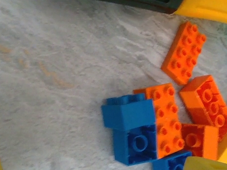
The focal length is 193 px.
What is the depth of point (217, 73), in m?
0.236
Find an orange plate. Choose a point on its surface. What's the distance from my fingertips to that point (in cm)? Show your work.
Where the fingertips would meet: pixel (92, 167), depth ≈ 9.3 cm
Orange plate: pixel (184, 51), depth ≈ 19.7 cm
Forward = object depth − fingertip depth = 19.7 − 9.3 = 10.4 cm
Right of the fingertips ≈ 9.6 cm
Down from the fingertips ≈ -8.0 cm
Distance = √(forward² + right² + down²) = √(10.4² + 9.6² + (-8.0)²) = 16.3 cm
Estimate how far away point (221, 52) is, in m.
0.243
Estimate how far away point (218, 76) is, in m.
0.237
